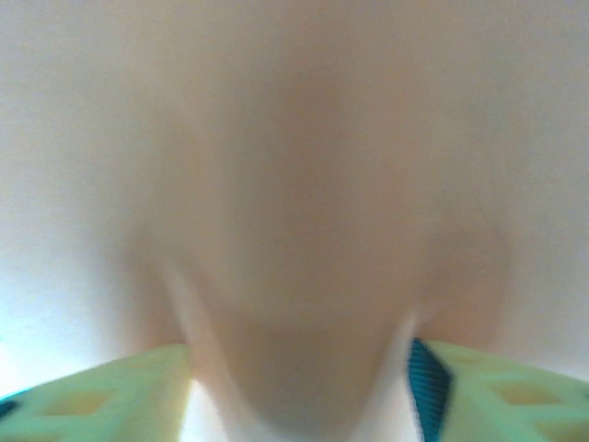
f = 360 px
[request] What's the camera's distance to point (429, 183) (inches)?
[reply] 3.0
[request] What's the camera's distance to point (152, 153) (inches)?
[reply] 2.9
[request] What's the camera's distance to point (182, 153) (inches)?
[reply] 2.9
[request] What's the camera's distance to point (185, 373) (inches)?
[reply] 3.4
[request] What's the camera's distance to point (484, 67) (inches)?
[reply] 2.6
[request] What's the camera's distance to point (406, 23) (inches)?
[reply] 2.5
